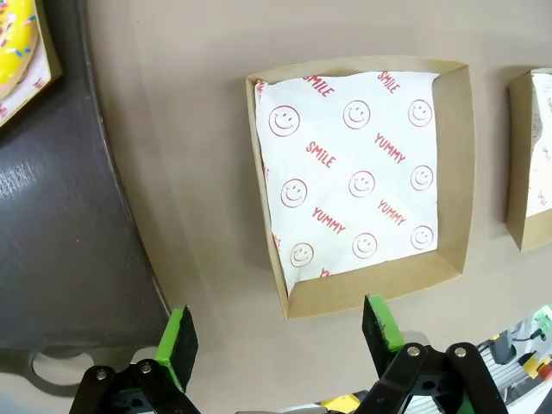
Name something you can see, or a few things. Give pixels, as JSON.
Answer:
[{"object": "yellow sprinkled donut", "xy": [13, 44]}]

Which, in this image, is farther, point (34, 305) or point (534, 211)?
point (534, 211)

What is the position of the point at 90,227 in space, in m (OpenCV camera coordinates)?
(-0.121, 0.011, 0.181)

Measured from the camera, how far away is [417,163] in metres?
0.193

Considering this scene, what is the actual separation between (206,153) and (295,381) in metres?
0.207

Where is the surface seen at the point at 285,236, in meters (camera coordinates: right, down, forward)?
(0.007, 0.016, 0.194)

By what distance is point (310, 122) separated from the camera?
175 millimetres

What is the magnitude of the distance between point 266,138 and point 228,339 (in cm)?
15.3

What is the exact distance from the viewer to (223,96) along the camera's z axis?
0.168 m

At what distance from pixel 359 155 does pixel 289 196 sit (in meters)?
0.051

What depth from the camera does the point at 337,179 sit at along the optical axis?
0.191 meters

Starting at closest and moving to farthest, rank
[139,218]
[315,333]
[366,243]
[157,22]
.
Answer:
[157,22] < [139,218] < [366,243] < [315,333]

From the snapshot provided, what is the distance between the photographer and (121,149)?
0.170m

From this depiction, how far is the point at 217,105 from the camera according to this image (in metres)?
0.169

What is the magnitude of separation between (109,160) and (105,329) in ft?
0.444

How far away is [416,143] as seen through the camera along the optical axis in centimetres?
18.8

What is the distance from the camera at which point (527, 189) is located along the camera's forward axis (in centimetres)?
17.8
